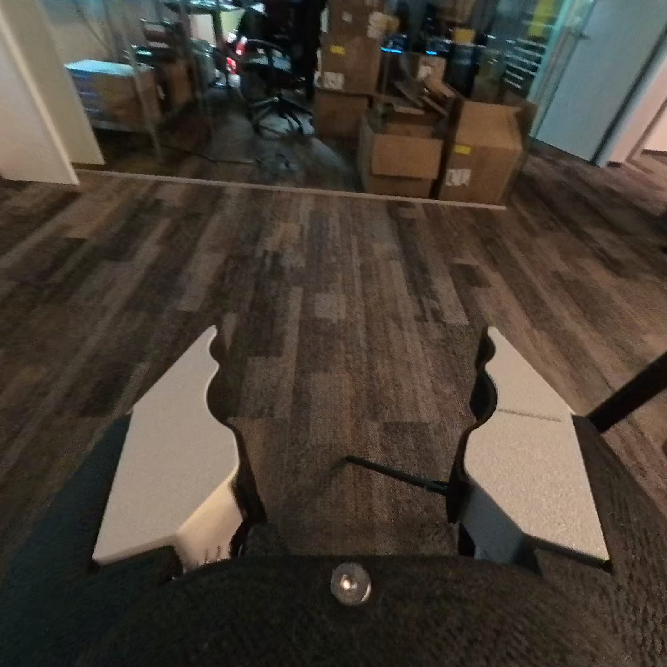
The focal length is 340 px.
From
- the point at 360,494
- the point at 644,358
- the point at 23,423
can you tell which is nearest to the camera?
the point at 360,494

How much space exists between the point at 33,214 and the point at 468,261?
233.9 centimetres

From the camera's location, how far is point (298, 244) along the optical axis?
187.7 cm

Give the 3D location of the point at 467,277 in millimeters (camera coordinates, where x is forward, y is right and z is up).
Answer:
(1746, 720, 288)

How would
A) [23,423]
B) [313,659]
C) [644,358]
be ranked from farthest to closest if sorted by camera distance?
[644,358] > [23,423] > [313,659]

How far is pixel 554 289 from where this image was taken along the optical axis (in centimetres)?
172.1

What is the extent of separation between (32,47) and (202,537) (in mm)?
2906

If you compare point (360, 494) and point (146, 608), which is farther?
point (360, 494)

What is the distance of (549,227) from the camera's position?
7.454ft

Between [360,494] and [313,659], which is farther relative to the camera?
[360,494]

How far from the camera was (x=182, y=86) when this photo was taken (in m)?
3.06

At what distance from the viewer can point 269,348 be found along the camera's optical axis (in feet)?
4.29

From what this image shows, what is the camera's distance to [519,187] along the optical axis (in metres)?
2.78

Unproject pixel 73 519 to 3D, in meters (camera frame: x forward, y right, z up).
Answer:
(0.064, -0.048, -0.035)

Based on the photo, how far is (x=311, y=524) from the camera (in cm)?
86.2

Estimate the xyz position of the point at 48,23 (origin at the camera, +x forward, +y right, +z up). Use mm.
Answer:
(1992, -1506, 1644)

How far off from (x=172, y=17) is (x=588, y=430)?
465.7 centimetres

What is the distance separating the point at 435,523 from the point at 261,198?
6.847ft

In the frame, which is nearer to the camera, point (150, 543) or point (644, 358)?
point (150, 543)

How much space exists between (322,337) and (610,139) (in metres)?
3.88

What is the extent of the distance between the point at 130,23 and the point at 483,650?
4.17 m

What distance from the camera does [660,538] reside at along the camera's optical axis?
5.4 centimetres

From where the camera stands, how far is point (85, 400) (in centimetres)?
110.3
